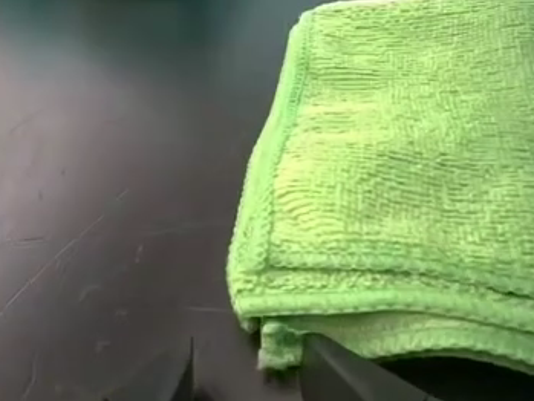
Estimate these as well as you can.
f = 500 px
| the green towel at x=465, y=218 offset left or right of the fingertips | 46 mm right |
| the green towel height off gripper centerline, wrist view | 30 mm up |
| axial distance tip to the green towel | 8 mm |
